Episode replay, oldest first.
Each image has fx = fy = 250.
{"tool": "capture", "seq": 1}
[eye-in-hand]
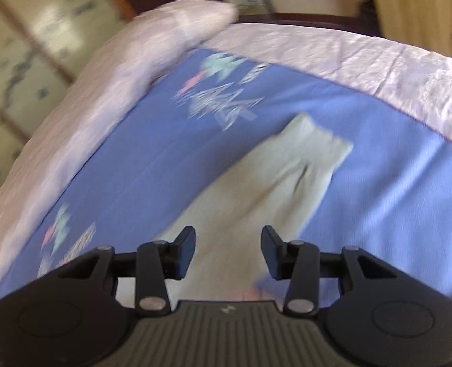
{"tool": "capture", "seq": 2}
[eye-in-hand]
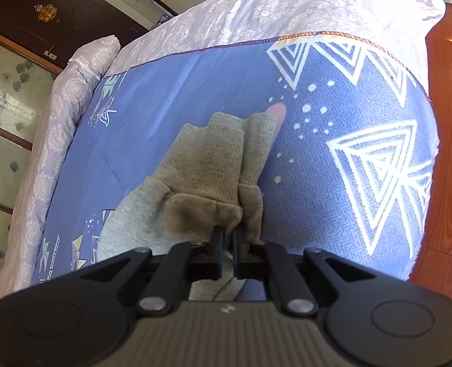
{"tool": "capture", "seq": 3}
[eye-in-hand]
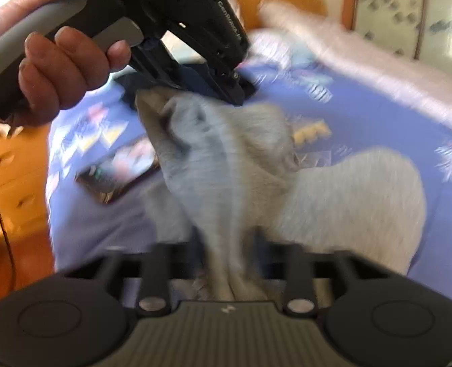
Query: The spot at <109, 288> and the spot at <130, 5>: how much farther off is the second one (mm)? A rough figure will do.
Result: 67
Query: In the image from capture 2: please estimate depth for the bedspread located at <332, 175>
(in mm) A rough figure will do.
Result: 129
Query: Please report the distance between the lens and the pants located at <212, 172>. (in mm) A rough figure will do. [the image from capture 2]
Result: 139
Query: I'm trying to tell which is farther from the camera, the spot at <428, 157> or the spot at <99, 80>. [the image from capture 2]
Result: spot at <99, 80>
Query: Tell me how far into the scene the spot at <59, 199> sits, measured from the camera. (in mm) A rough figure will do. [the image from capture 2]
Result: 637
